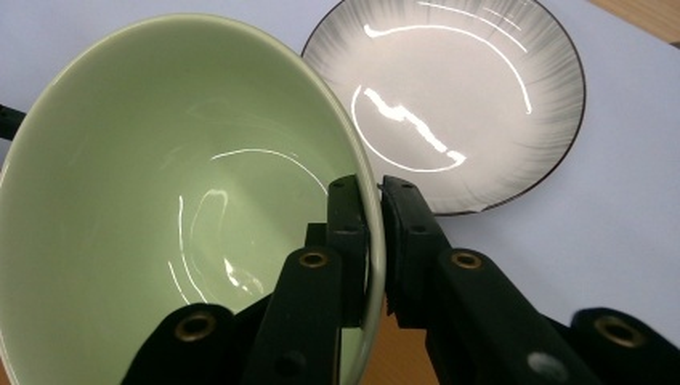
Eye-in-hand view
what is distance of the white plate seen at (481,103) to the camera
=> 9.5 in or so.
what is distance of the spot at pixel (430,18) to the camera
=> 10.3 in or so.
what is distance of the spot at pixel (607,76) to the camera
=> 9.7 in or so.
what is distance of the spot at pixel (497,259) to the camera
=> 8.5 in or so.
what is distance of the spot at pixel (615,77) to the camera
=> 9.7 in or so.
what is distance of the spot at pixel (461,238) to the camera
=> 8.7 in or so.
